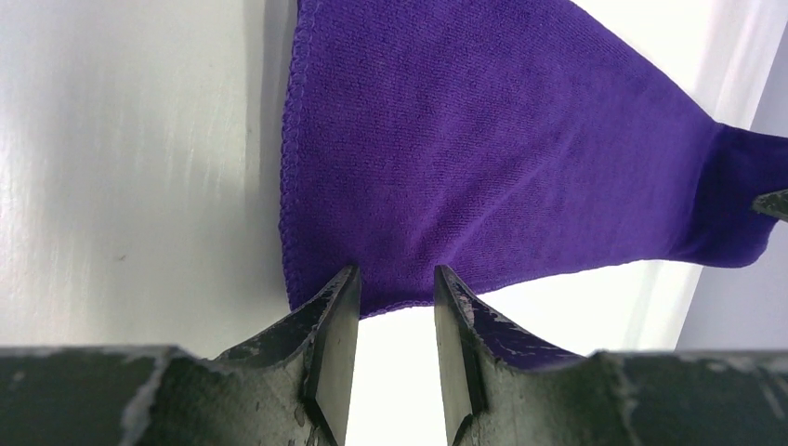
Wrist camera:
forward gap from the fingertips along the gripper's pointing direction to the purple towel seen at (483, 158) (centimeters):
6
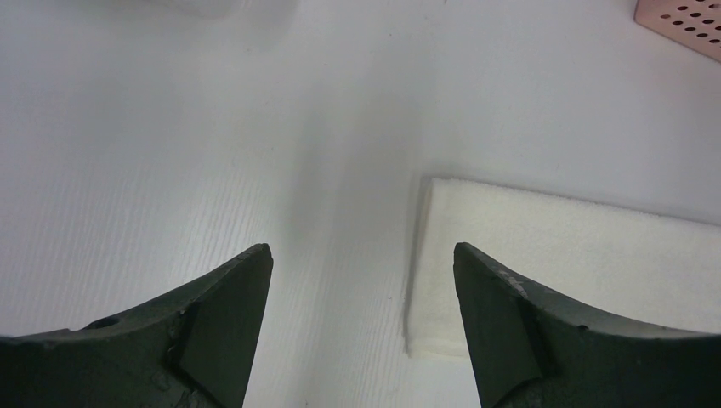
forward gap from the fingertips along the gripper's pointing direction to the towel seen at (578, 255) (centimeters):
10
